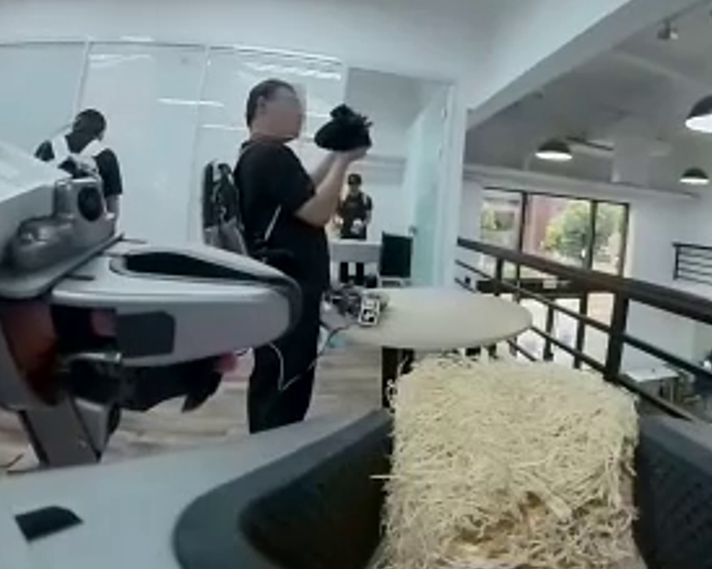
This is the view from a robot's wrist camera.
When the surface at x=302, y=201 and the surface at x=232, y=411 are compared by distance to the camera, the closer is the surface at x=302, y=201.
From where the picture was taken, the surface at x=237, y=235 is about 1.42 m away.
The surface at x=154, y=190 and the surface at x=502, y=318 are 3.00 m apart.
From the surface at x=414, y=68 to the surface at x=302, y=201 it is 2.36 m.
The surface at x=154, y=190 appears at a camera distance of 3.34 m.
Seen from the camera, the surface at x=414, y=68 lies at a depth of 3.13 m.
From the viewpoint of this photo, the surface at x=502, y=318 is 1.68 m away.
